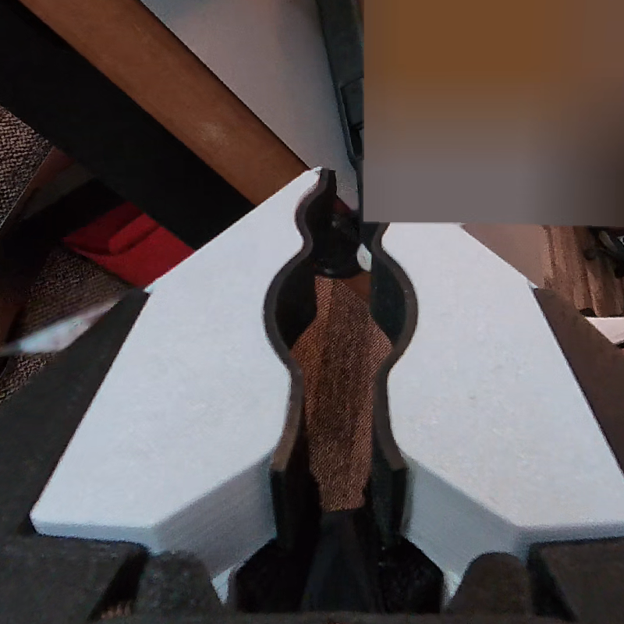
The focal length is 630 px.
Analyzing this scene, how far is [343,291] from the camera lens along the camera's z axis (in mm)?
1448

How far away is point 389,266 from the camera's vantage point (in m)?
0.100

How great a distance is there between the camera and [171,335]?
90mm

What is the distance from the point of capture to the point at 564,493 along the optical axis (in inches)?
2.71

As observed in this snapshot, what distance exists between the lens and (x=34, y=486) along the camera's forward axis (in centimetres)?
7.4

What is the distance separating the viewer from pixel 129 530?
6.9 cm

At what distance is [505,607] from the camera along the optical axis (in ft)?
0.198

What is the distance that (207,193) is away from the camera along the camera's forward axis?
0.953 ft

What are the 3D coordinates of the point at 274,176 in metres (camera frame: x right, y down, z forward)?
(-0.013, -0.051, 0.224)

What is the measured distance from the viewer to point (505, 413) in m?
0.077
